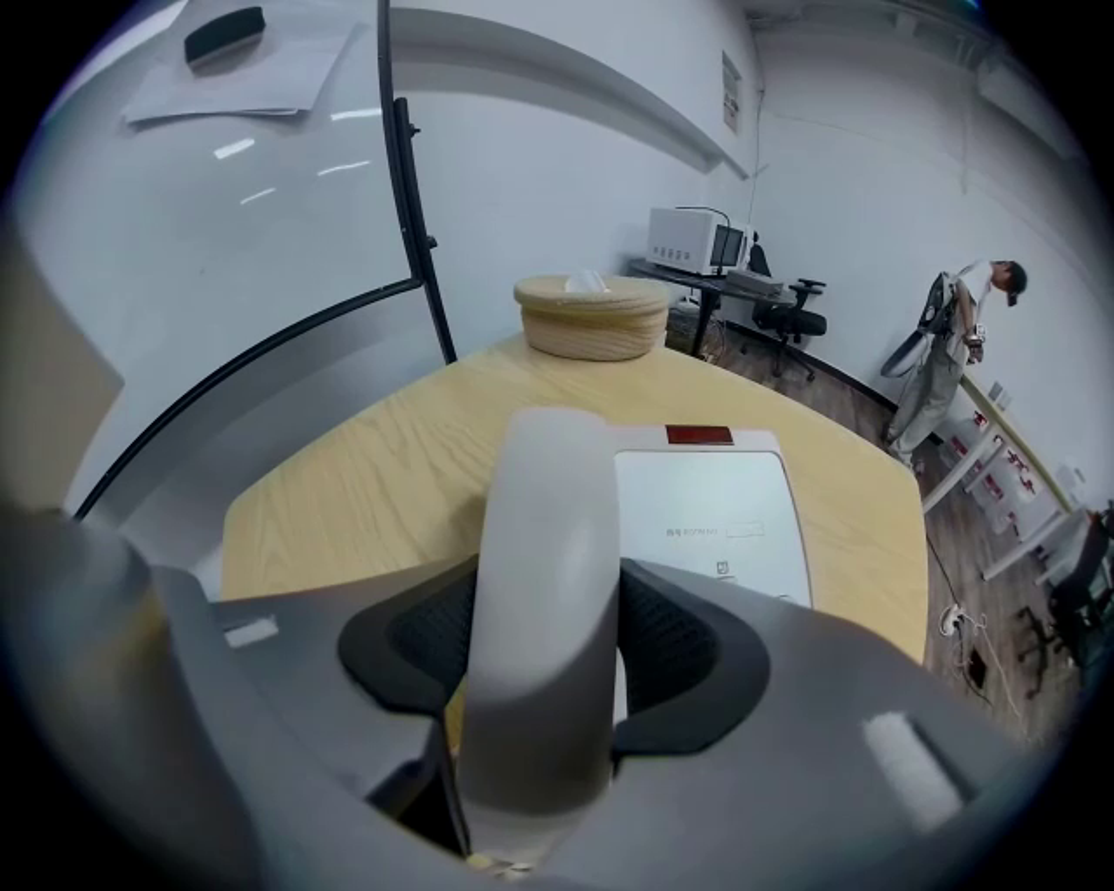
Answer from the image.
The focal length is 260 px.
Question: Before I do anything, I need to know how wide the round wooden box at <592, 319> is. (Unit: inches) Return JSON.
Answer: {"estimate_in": 3.5}

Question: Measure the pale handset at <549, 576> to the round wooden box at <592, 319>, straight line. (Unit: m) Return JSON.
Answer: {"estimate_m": 0.293}

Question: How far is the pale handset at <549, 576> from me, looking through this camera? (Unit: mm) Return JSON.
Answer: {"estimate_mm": 77}

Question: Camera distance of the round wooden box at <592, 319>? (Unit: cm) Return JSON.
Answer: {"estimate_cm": 29.8}

